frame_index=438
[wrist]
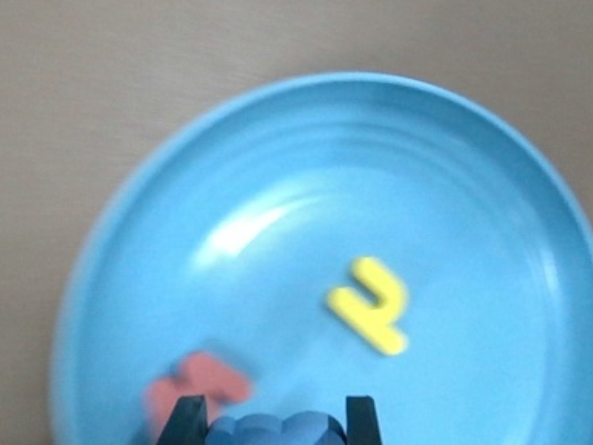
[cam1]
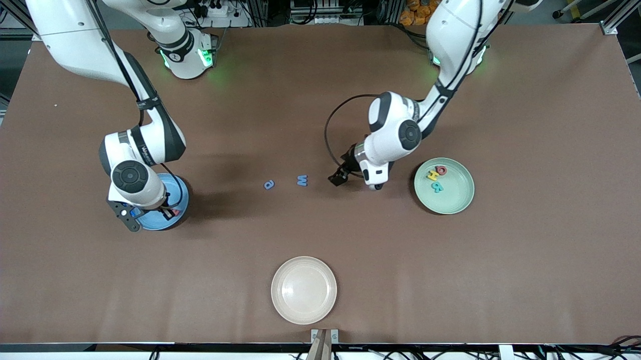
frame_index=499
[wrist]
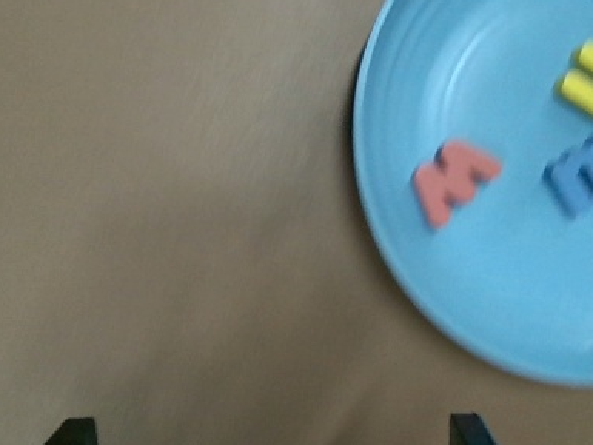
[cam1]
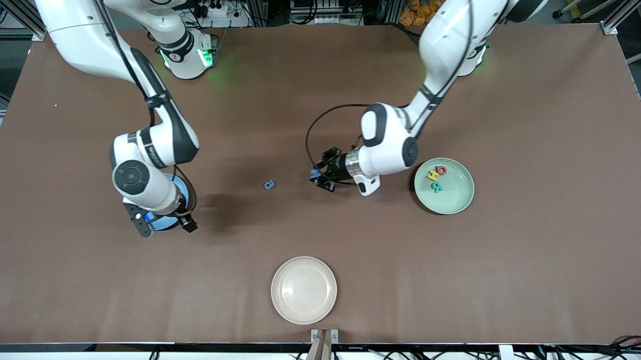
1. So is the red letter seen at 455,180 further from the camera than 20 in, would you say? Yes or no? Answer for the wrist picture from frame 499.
no
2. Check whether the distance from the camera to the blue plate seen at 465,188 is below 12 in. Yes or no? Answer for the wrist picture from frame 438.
yes
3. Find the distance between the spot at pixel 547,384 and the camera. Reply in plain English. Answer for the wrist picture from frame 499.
The spot at pixel 547,384 sits about 10.0 in away.
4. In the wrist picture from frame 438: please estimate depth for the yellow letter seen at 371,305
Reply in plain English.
Its depth is about 8.7 in.
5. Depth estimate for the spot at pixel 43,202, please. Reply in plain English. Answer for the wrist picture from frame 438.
Maybe 8.1 in.
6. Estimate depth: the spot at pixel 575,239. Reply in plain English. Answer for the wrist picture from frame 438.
Depth: 8.8 in.
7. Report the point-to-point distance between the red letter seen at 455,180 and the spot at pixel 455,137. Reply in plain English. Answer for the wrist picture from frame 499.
Just about 0.7 in.
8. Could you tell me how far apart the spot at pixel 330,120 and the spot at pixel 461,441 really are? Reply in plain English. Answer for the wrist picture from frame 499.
Just about 5.6 in.
